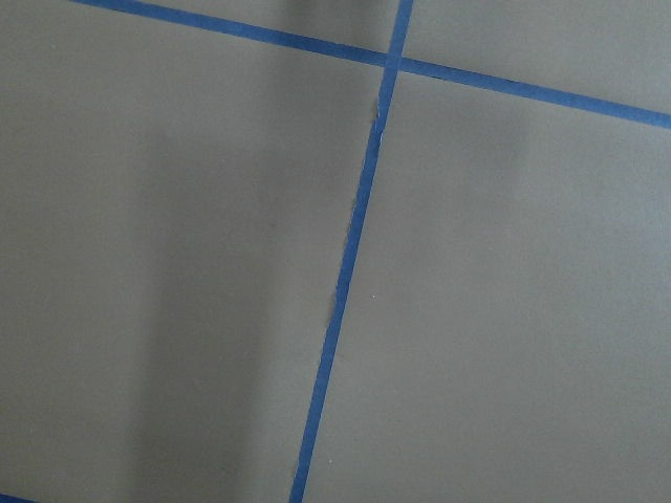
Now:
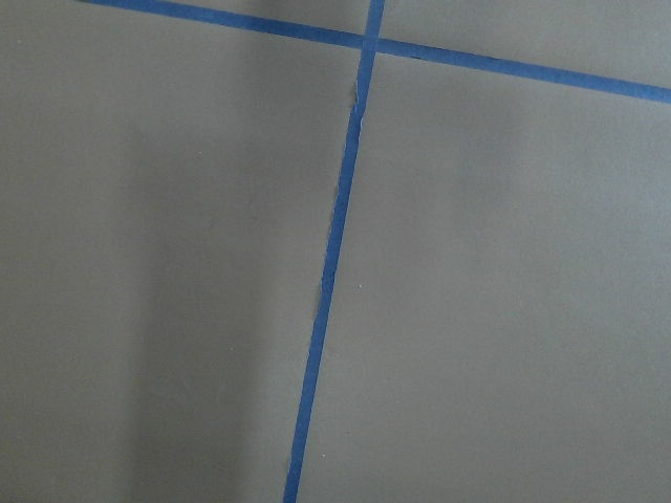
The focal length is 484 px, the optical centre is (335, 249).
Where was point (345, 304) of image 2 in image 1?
[358, 313]
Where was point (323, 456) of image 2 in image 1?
[330, 462]
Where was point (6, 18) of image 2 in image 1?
[41, 23]
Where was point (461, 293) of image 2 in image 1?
[472, 308]
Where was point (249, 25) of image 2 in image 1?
[276, 39]
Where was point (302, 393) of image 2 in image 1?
[312, 399]
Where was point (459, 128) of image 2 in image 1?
[476, 147]
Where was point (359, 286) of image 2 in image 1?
[372, 296]
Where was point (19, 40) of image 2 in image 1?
[53, 44]
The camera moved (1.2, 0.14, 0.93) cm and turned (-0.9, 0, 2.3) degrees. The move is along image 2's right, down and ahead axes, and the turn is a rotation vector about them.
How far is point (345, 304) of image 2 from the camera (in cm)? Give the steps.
In image 1: (358, 313)
Lens distortion: small
Without the rotation = (358, 313) rotated by (0.9, 0, -2.3) degrees = (360, 304)
Parallax in x = 360 - 345 = 15 px
Pixels from centre = 360 - 335 = 25 px
Depth = (focal length * move right - pixels from centre * move ahead) / parallax = (484 * 1.2 - 25 * 0.93) / 15 = (580.8 - 23.25) / 15 = 557.55 / 15 = 37.2 cm
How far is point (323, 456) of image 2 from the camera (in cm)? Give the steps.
In image 1: (330, 462)
Lens distortion: small
Without the rotation = (330, 462) rotated by (0.9, 0, -2.3) degrees = (338, 453)
Parallax in x = 338 - 323 = 15 px
Pixels from centre = 338 - 335 = 3 px
Depth = (focal length * move right - pixels from centre * move ahead) / parallax = (484 * 1.2 - 3 * 0.93) / 15 = (580.8 - 2.79) / 15 = 578.01 / 15 = 38.5 cm
